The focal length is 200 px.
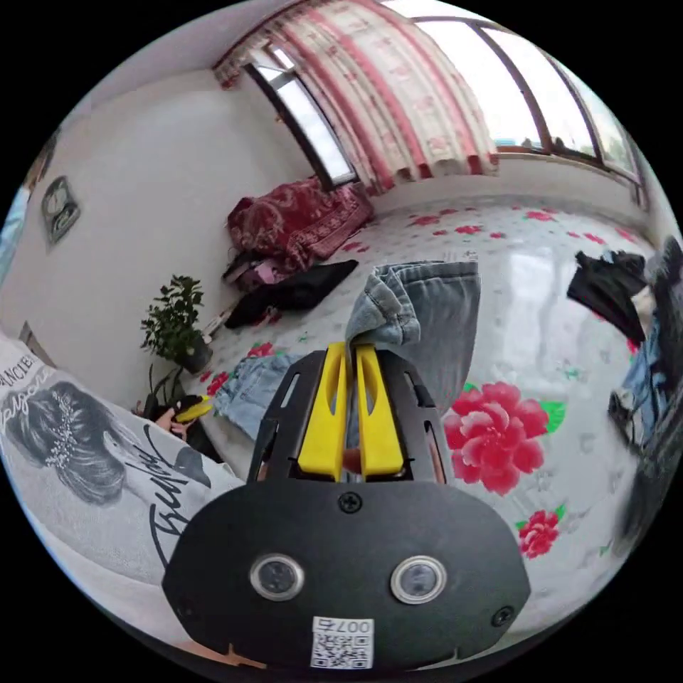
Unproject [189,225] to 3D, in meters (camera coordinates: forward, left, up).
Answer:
(1.046, 1.129, 0.905)

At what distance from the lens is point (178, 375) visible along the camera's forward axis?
1142 millimetres

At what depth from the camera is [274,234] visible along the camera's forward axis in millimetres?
1101

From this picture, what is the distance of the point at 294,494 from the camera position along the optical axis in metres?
0.05

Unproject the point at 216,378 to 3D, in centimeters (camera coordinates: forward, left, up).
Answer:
(85.2, 61.1, -14.1)

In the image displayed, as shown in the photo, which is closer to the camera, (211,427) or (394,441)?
(394,441)

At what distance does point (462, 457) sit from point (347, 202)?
6.269 ft

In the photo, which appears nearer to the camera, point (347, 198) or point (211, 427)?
point (211, 427)

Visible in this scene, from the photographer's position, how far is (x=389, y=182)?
4.351 ft

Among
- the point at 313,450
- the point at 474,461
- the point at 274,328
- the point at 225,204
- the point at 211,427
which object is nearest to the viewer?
the point at 313,450

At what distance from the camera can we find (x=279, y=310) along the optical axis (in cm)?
103.3

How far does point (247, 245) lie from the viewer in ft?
4.03

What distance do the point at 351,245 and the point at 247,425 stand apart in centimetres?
132.7

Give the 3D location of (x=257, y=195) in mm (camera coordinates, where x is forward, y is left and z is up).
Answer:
(1370, 759, 1361)

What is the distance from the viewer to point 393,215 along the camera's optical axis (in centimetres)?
152.3

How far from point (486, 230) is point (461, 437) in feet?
3.57

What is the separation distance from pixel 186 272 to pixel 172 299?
0.43 metres

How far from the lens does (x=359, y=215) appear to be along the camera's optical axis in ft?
5.11

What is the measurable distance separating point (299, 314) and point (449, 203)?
1.56 meters

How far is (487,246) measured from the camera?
2.265 ft

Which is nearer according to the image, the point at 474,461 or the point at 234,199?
the point at 474,461

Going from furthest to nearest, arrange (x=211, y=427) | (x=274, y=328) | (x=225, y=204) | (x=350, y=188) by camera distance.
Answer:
(x=350, y=188) → (x=225, y=204) → (x=274, y=328) → (x=211, y=427)

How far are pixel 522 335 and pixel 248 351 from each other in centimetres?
102.8
